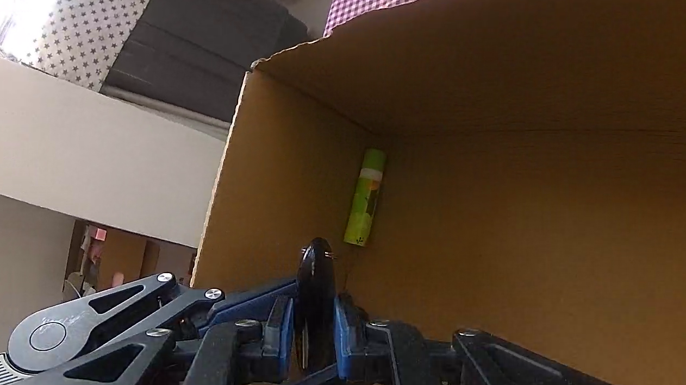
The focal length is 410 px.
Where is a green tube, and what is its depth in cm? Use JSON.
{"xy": [366, 194], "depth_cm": 26.7}
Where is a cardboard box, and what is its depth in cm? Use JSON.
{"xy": [559, 118], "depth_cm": 16.4}
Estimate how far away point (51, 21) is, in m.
0.75
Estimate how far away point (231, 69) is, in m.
1.10
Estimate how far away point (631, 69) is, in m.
0.10
